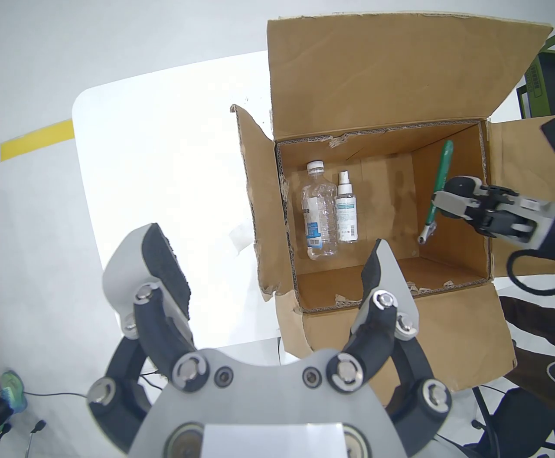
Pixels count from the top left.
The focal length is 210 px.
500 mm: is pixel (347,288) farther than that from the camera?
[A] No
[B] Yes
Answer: [A] No
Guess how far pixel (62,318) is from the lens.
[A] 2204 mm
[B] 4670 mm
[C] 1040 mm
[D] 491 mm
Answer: [C] 1040 mm
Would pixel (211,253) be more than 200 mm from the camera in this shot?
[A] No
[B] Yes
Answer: [B] Yes
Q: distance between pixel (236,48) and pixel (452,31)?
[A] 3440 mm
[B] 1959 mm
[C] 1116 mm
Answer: [C] 1116 mm
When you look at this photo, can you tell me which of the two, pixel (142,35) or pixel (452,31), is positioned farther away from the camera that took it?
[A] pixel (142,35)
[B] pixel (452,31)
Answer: [A] pixel (142,35)
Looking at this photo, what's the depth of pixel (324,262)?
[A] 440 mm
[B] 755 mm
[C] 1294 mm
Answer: [A] 440 mm
